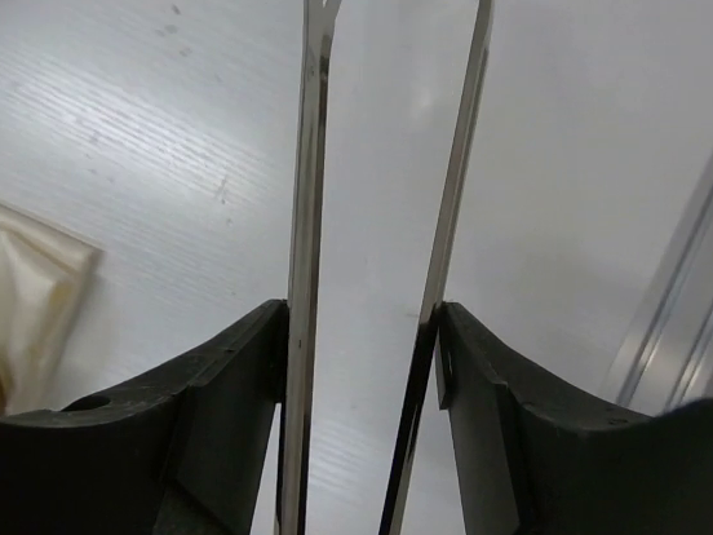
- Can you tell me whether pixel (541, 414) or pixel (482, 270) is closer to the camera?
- pixel (541, 414)
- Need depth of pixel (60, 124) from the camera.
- 26.4 cm
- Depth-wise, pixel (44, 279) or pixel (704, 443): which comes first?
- pixel (704, 443)
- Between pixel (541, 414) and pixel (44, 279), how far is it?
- 25.5 cm
